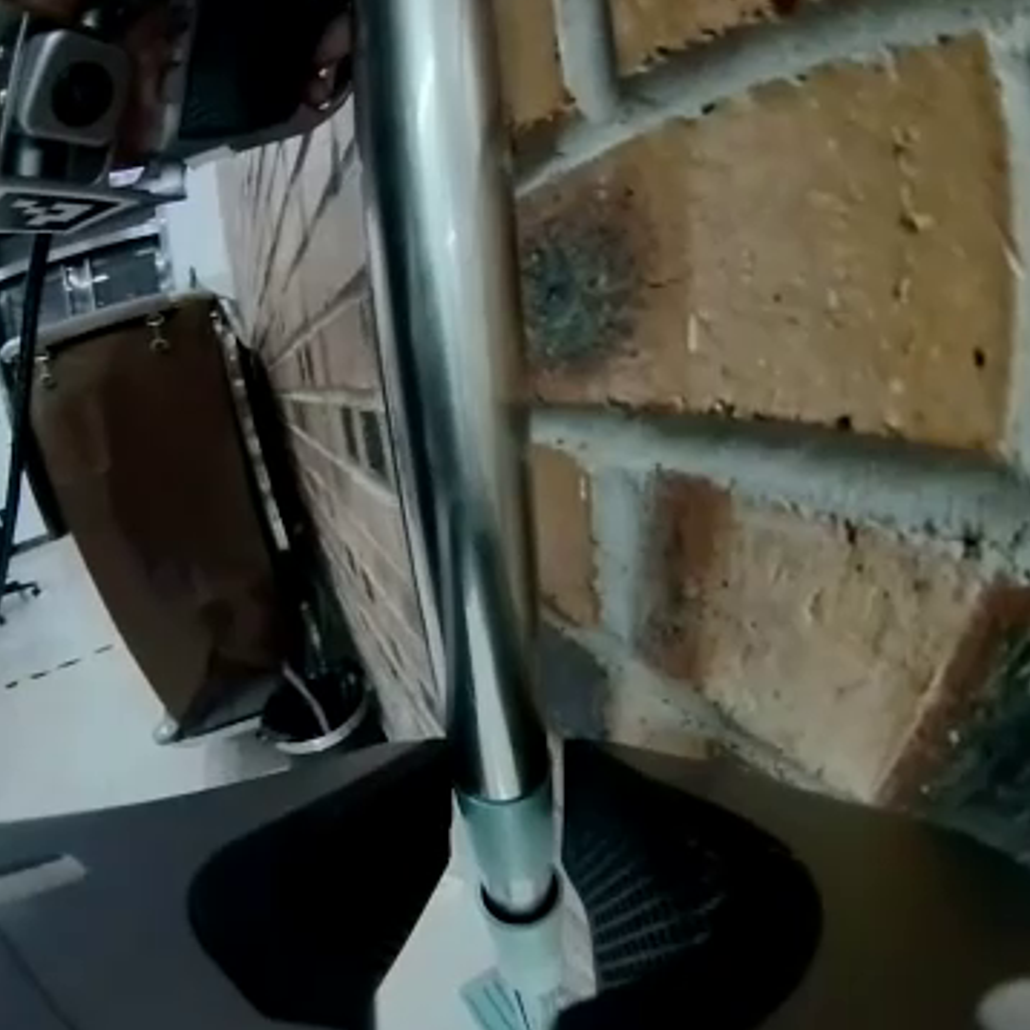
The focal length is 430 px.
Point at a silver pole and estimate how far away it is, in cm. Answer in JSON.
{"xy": [458, 369], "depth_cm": 6.3}
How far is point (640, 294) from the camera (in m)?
0.070
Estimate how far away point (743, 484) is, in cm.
6.6
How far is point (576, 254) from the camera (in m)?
0.079
